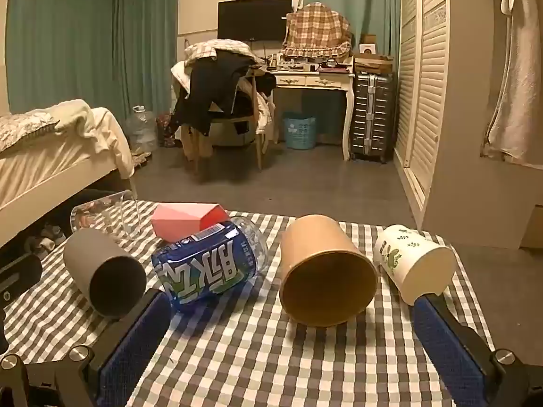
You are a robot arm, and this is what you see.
Seen by the camera, which item is not farther left, the brown paper cup at pixel x=328, y=284 or the grey cup at pixel x=110, y=278? Return JSON.

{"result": "the brown paper cup"}

For an arm entering from the right edge of the camera's view, which of the grey cup at pixel x=110, y=278 or the brown paper cup at pixel x=328, y=284 is first in line? Return JSON.

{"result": "the brown paper cup"}

